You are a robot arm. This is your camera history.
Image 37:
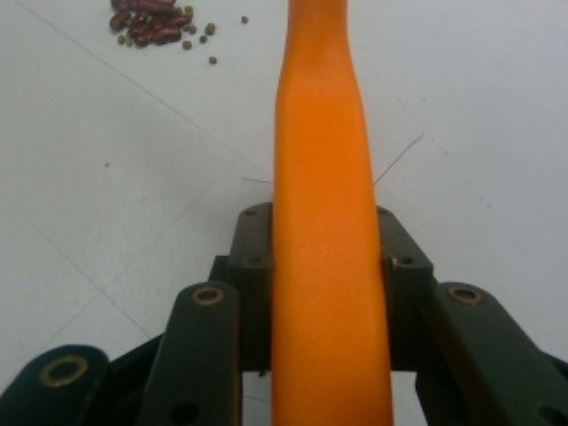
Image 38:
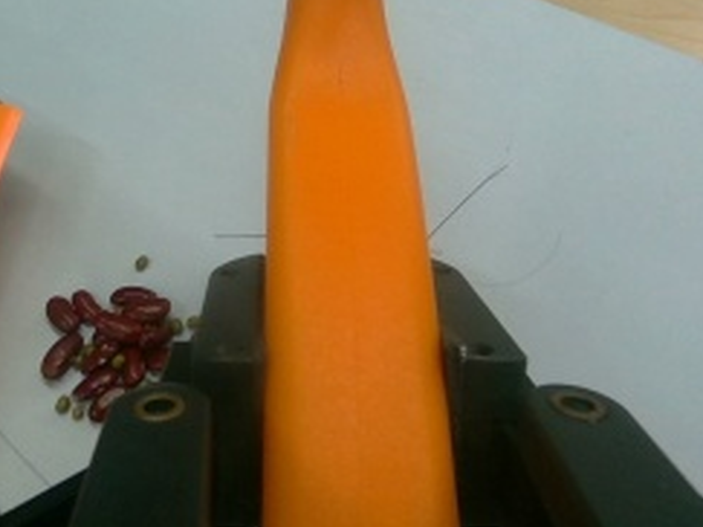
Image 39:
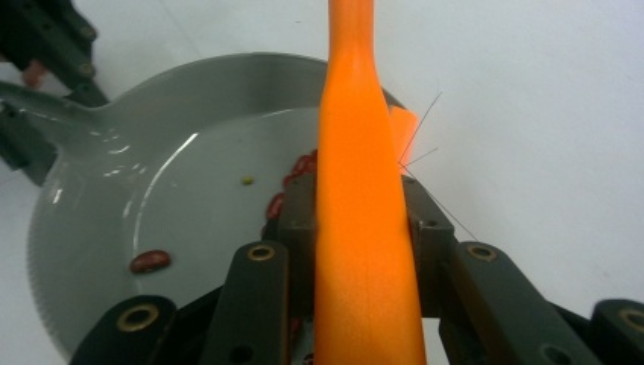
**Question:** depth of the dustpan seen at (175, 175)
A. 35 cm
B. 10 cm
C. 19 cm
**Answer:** C

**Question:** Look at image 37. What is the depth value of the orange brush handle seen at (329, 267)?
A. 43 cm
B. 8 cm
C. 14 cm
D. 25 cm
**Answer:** B

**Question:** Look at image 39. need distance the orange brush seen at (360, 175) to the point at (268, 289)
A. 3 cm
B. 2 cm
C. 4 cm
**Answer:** C

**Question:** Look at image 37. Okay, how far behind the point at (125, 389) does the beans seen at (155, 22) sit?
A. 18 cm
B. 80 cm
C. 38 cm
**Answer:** A

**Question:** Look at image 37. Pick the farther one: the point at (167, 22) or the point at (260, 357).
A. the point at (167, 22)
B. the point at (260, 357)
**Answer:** A

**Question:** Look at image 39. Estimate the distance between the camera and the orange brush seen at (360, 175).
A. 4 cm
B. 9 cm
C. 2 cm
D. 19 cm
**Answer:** B

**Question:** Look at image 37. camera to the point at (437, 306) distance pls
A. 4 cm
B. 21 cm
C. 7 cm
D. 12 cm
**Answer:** C

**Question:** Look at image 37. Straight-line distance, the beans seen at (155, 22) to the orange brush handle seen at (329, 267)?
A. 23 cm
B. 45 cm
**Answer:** A

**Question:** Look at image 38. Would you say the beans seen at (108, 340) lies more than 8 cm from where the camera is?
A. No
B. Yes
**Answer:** B

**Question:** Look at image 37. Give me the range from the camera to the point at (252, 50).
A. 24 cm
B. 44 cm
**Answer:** A

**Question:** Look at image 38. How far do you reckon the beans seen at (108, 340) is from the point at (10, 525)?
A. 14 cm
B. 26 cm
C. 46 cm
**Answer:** A

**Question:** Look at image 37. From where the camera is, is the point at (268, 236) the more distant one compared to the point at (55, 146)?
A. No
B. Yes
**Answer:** A

